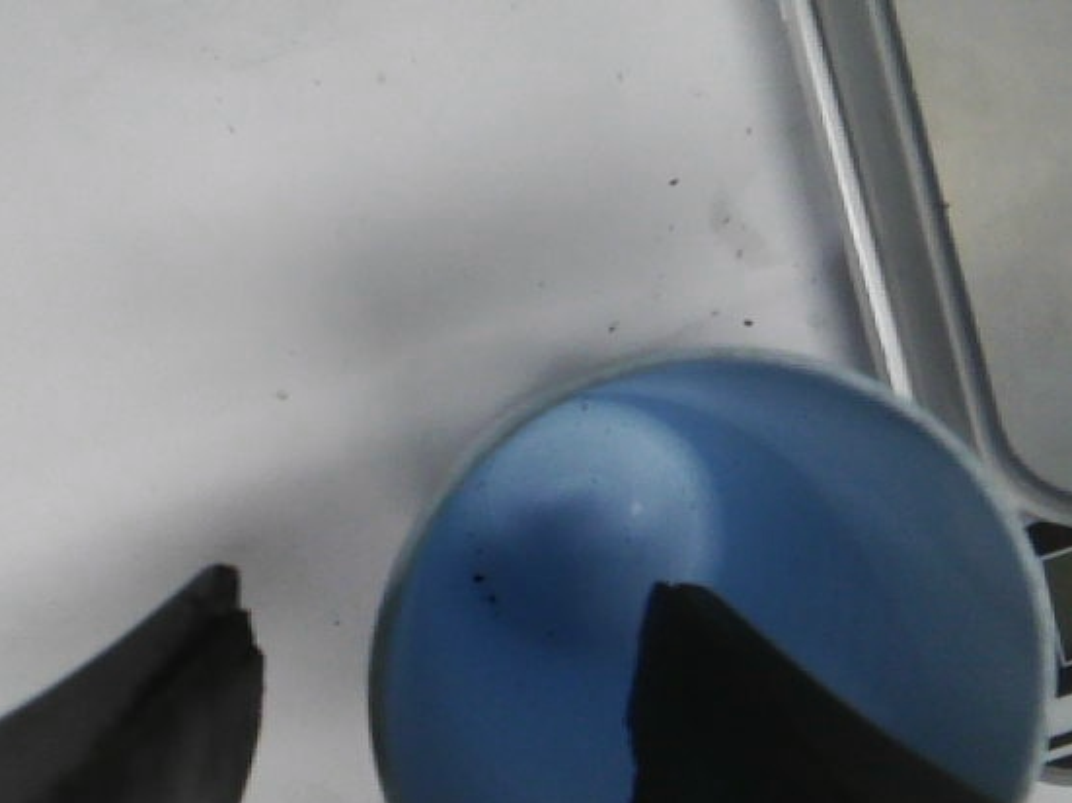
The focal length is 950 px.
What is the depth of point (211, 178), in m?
0.177
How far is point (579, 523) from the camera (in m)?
0.182
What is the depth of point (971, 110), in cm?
14.7
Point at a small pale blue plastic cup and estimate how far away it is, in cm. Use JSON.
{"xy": [765, 478], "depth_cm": 16.0}
